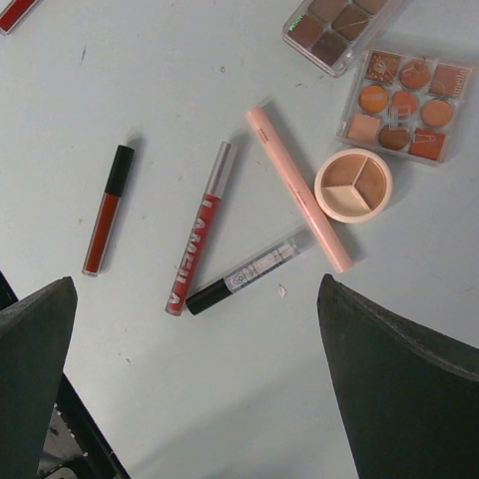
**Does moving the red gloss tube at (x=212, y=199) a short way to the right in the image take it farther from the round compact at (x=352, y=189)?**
no

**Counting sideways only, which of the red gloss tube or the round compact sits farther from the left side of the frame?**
the round compact

